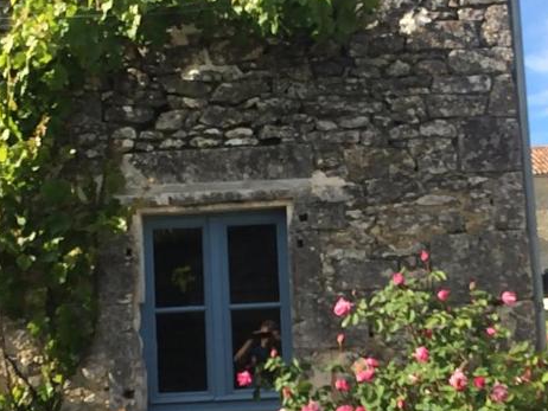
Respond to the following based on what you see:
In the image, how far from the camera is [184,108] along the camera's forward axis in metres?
4.79

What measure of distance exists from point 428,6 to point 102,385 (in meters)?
2.64

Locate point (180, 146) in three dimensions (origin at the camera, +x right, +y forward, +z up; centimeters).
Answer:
(-49, 474, 31)

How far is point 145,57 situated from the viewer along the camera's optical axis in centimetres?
480

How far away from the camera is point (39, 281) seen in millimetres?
4559

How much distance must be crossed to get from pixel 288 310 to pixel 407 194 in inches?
34.1

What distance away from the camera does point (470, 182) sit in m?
4.75

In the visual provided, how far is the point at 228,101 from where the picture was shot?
15.7 feet

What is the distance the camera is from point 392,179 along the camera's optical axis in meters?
4.73

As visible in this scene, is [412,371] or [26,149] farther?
[26,149]

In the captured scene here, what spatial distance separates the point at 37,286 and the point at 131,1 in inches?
59.3

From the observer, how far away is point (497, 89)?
4835 mm

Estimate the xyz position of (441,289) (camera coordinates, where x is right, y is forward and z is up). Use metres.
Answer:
(0.86, 4.61, -0.43)

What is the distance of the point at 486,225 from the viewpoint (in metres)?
4.71

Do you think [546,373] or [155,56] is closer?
[546,373]

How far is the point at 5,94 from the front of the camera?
460 centimetres

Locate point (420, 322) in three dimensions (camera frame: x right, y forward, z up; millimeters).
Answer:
(670, 4116, -538)

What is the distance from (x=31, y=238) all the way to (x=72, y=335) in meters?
0.53

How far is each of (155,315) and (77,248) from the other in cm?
55

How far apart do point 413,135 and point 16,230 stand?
2.10 meters
